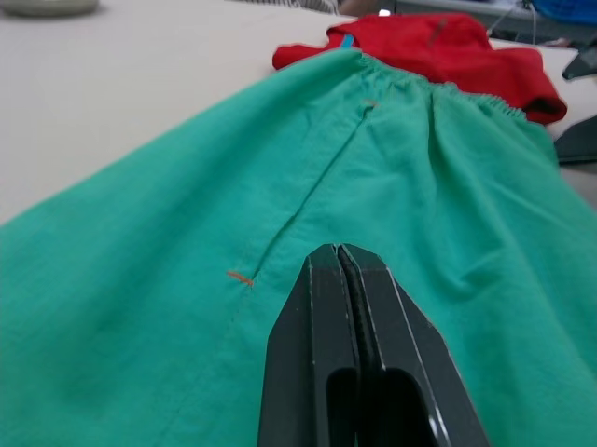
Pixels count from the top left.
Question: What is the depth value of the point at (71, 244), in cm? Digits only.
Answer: 10.6

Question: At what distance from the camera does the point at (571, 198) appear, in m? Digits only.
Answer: 0.164

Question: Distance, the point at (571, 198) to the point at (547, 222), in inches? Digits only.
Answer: 1.0

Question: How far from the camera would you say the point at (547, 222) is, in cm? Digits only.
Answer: 15.1

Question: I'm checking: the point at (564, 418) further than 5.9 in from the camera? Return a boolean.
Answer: False

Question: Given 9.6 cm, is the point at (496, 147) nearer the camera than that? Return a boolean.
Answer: False

